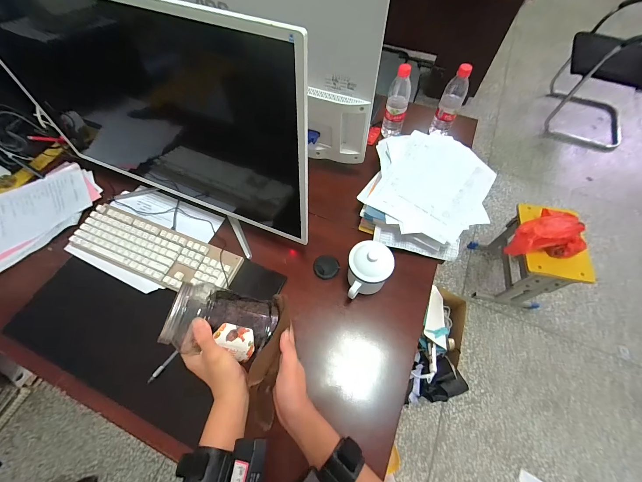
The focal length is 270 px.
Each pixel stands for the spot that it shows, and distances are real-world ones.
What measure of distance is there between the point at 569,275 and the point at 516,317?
0.42 metres

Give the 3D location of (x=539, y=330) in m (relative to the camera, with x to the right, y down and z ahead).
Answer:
(1.086, 0.445, 1.355)

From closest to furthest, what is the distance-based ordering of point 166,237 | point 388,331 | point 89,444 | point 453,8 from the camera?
point 388,331 → point 166,237 → point 89,444 → point 453,8

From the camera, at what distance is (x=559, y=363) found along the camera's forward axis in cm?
128.7

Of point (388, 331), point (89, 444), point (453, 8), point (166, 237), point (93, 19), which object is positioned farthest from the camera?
point (453, 8)

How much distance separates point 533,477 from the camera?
3.557 ft

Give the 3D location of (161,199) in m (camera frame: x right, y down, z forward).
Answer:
(-0.462, -0.121, 0.790)

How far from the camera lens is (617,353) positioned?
1.33 meters

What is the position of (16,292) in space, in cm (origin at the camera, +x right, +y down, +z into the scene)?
(-71.9, 12.2, 64.4)

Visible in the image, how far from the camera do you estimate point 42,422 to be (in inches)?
45.56

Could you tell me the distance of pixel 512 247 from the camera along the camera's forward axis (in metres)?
1.05

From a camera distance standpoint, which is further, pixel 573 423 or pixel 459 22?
pixel 459 22

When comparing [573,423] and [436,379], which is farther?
[573,423]

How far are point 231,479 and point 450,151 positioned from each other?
0.80 meters

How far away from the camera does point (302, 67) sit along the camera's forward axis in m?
0.33

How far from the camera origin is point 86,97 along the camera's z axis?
106.3cm

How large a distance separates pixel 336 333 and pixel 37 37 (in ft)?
3.98

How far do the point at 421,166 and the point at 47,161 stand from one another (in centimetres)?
115.7

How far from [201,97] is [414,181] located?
129.4cm

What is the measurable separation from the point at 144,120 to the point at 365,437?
1.29 metres

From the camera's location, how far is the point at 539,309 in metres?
1.39

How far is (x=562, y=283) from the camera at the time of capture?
107.5 centimetres

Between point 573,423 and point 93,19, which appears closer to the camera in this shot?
point 93,19
